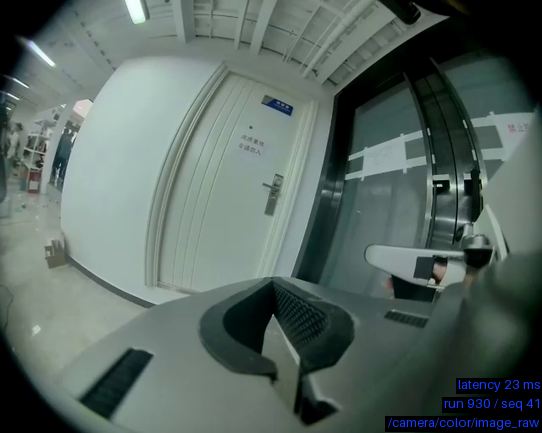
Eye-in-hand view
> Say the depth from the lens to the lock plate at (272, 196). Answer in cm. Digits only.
101.7
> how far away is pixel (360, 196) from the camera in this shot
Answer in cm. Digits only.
79.7
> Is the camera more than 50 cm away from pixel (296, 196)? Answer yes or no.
Yes.
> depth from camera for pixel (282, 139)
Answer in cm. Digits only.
99.6
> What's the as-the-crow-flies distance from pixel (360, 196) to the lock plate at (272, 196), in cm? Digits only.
66.2
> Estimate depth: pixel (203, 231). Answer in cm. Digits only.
91.3
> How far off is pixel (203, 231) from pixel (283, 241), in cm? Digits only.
64.9
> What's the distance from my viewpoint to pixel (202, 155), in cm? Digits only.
85.4
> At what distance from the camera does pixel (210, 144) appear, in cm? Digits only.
85.8
